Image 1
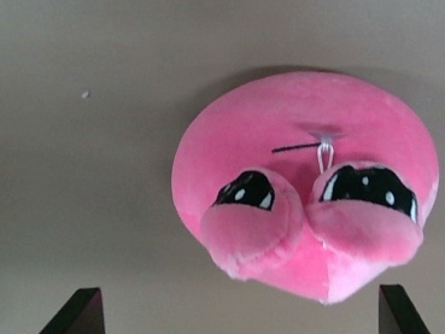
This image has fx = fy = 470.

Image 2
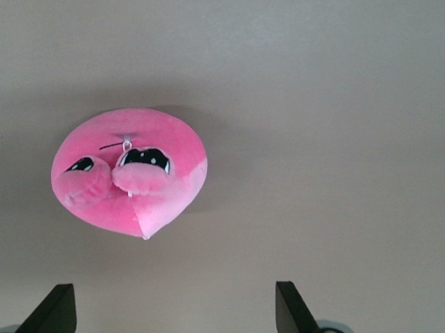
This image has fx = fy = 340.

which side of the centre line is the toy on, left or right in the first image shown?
right
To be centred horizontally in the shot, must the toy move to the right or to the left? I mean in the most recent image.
right
